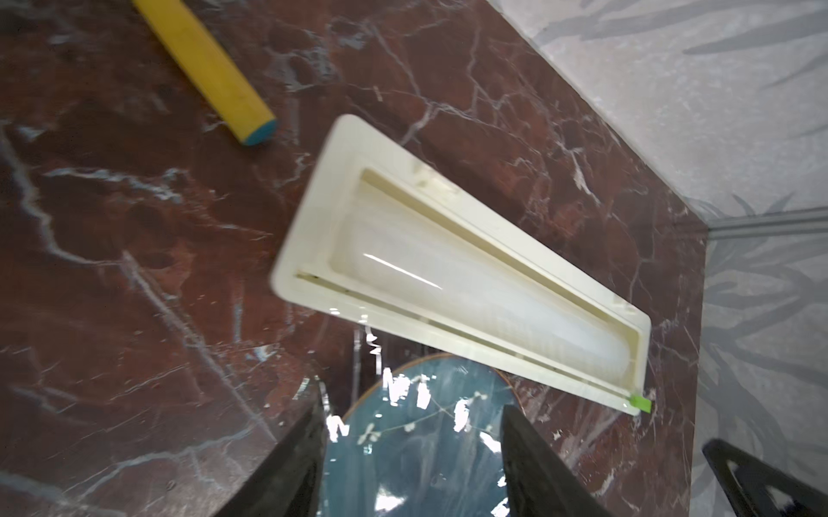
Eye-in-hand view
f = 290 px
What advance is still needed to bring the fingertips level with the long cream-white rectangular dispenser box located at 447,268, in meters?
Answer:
0.097m
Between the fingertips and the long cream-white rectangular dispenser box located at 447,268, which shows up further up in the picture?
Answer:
the long cream-white rectangular dispenser box located at 447,268
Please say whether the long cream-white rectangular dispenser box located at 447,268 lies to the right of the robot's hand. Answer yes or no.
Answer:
yes
